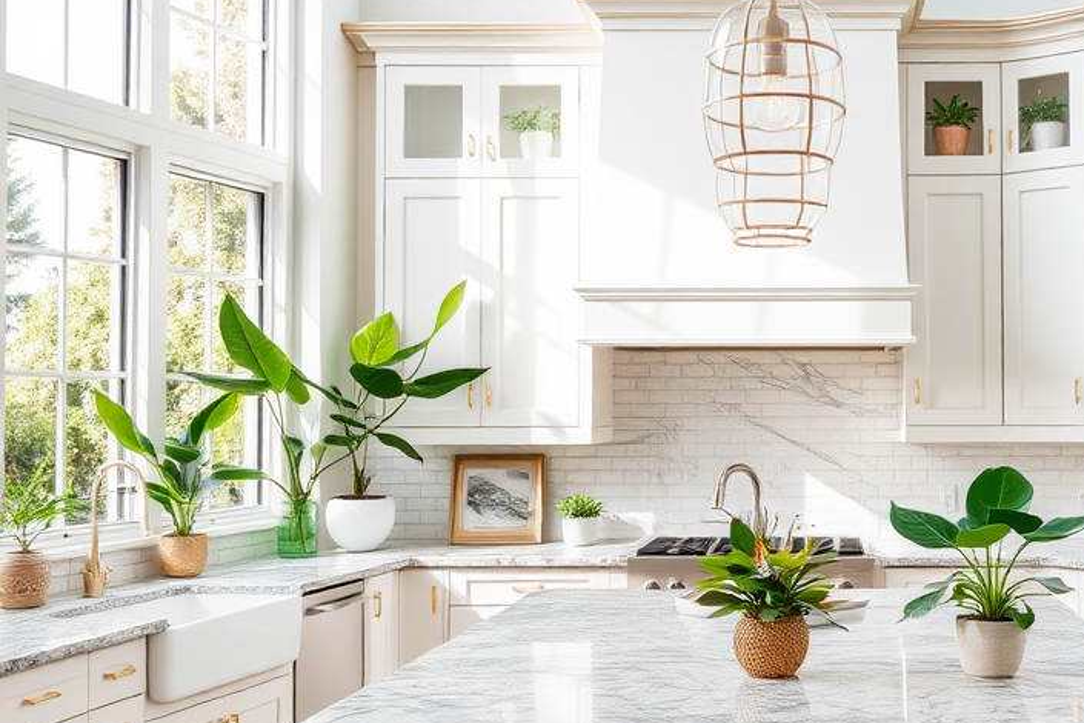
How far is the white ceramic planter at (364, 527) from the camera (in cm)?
627.7
